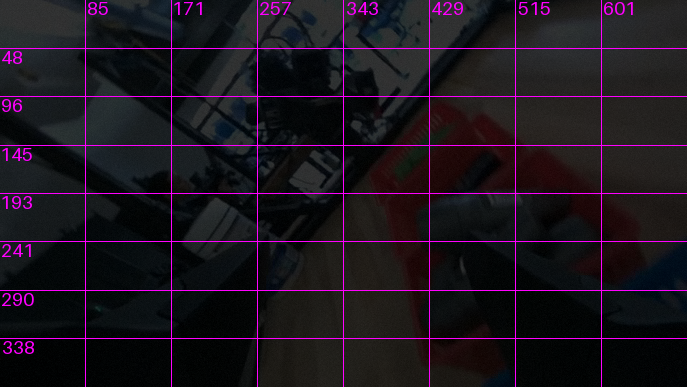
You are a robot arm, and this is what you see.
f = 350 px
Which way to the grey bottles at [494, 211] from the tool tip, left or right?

right

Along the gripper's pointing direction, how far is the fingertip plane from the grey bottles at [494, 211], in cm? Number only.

12.6

